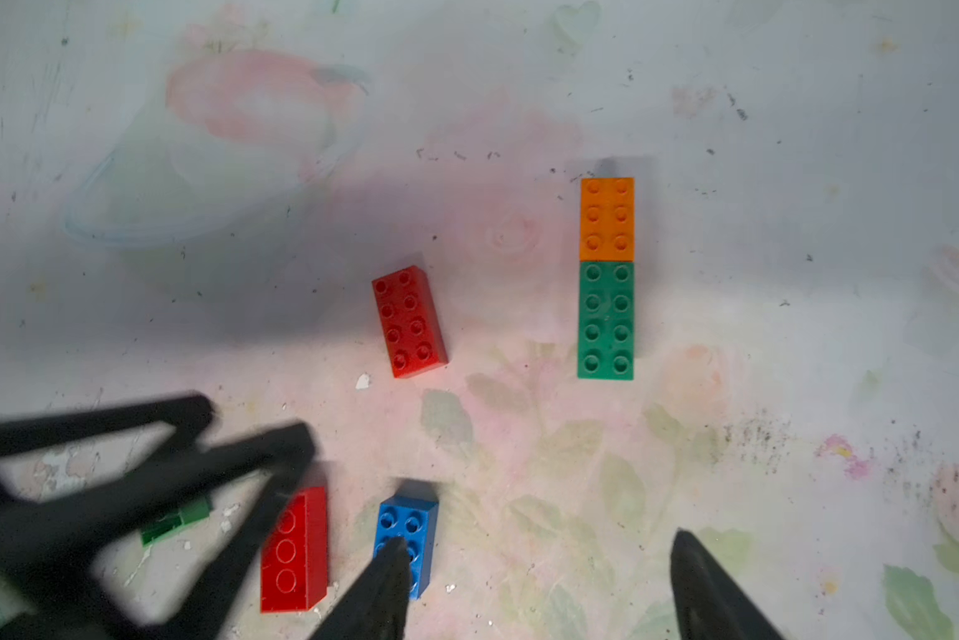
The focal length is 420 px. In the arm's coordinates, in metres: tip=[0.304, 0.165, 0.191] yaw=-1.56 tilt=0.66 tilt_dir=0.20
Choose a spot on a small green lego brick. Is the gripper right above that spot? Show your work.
Small green lego brick: pixel (608, 278)
Where the gripper would land: (572, 449)
Offset right in the image ≈ 0.025 m
Offset up in the image ≈ 0.096 m
Image right, in the arm's axes = (cos(yaw), sin(yaw)) = (cos(-1.56), sin(-1.56)) = (0.011, -1.000)
Image up, in the arm's axes = (-sin(yaw), cos(yaw)) = (1.000, 0.011)
Move = offset right × image right + offset up × image up = 0.025 × (0.011, -1.000) + 0.096 × (1.000, 0.011) = (0.096, -0.024) m
Target = tip + move = (0.304, 0.165) + (0.096, -0.024) = (0.400, 0.141) m
Length of the move = √(0.096² + (-0.024)²) = 0.099 m
Lined up (within 0.02 m)? 0.099 ≥ 0.02, so no
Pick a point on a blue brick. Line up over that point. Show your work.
Blue brick: pixel (405, 514)
Where the gripper would land: (572, 449)
Offset right in the image ≈ -0.102 m
Offset up in the image ≈ -0.036 m
Image right, in the arm's axes = (cos(yaw), sin(yaw)) = (cos(-1.56), sin(-1.56)) = (0.011, -1.000)
Image up, in the arm's axes = (-sin(yaw), cos(yaw)) = (1.000, 0.011)
Move = offset right × image right + offset up × image up = -0.102 × (0.011, -1.000) + (-0.036) × (1.000, 0.011) = (-0.037, 0.102) m
Target = tip + move = (0.304, 0.165) + (-0.037, 0.102) = (0.267, 0.267) m
Length of the move = √((-0.037)² + 0.102²) = 0.109 m
Lined up before moving (within 0.02 m)? 0.109 ≥ 0.02, so no
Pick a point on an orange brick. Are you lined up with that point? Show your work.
Orange brick: pixel (608, 195)
Where the gripper would land: (572, 449)
Offset right in the image ≈ 0.027 m
Offset up in the image ≈ 0.144 m
Image right, in the arm's axes = (cos(yaw), sin(yaw)) = (cos(-1.56), sin(-1.56)) = (0.011, -1.000)
Image up, in the arm's axes = (-sin(yaw), cos(yaw)) = (1.000, 0.011)
Move = offset right × image right + offset up × image up = 0.027 × (0.011, -1.000) + 0.144 × (1.000, 0.011) = (0.144, -0.025) m
Target = tip + move = (0.304, 0.165) + (0.144, -0.025) = (0.448, 0.140) m
Length of the move = √(0.144² + (-0.025)²) = 0.146 m
Lined up (within 0.02 m)? 0.146 ≥ 0.02, so no
